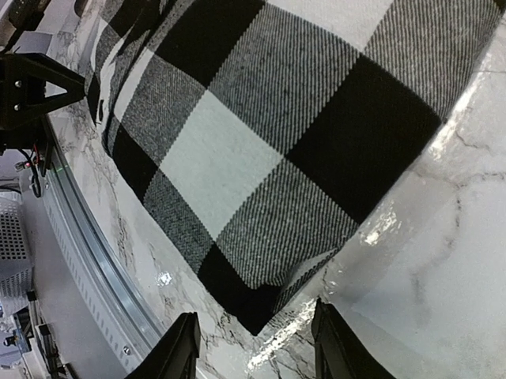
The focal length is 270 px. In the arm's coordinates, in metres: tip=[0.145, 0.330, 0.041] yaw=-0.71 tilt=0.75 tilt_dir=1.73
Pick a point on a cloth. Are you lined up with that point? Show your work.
Cloth: pixel (262, 122)
Spot straight below the gripper: (253, 322)
Error right in the image ≈ 0.011 m
Error up in the image ≈ 0.071 m
Image right, in the arm's axes = (cos(yaw), sin(yaw)) = (cos(-0.71), sin(-0.71)) = (0.758, -0.652)
Image up, in the arm's axes = (-sin(yaw), cos(yaw)) = (0.652, 0.758)
Move = error right * image right + error up * image up = 0.011 * (0.758, -0.652) + 0.071 * (0.652, 0.758) = (0.055, 0.047) m
Target = tip + move = (0.145, 0.330) + (0.055, 0.047) = (0.200, 0.377) m
Distance to move = sqrt(0.055^2 + 0.047^2) = 0.072 m
Lined up (within 0.02 m)? 0.072 >= 0.02, so no
